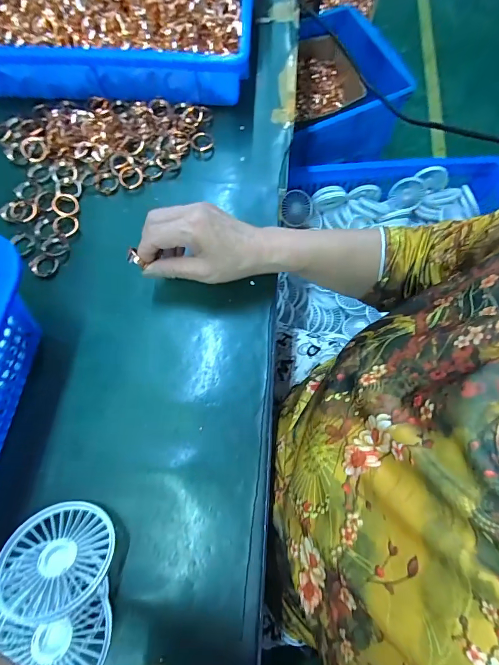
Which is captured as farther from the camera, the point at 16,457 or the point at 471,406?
the point at 16,457

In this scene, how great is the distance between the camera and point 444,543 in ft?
0.50

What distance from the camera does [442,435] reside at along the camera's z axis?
0.617 ft

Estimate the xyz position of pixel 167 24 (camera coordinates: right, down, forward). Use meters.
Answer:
(-0.105, -0.388, 0.473)

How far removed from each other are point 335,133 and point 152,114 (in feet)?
2.60

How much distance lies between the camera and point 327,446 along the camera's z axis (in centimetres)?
24.6

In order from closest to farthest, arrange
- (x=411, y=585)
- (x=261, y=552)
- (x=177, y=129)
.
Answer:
(x=411, y=585)
(x=261, y=552)
(x=177, y=129)

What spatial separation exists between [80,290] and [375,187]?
2.600 ft

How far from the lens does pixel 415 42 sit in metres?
1.48

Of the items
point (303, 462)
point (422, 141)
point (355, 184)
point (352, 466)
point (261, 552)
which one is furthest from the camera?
point (422, 141)

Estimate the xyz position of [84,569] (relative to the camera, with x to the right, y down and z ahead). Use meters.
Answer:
(-0.133, 0.193, 0.267)

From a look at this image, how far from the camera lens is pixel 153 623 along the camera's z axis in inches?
11.03

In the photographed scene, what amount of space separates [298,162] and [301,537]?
3.578ft

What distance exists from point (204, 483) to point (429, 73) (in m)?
1.93

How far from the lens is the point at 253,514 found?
1.002 feet

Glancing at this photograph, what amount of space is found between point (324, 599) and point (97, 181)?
0.46 m

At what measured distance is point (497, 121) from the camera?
1.73 m

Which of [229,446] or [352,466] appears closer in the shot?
[352,466]

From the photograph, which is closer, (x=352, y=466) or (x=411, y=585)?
(x=411, y=585)

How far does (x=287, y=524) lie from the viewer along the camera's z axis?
25.6 centimetres

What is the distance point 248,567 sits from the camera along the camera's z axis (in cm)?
29.4

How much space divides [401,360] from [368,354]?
0.03 meters

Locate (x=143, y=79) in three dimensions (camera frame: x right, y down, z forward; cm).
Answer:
(-12.6, -29.8, 43.7)
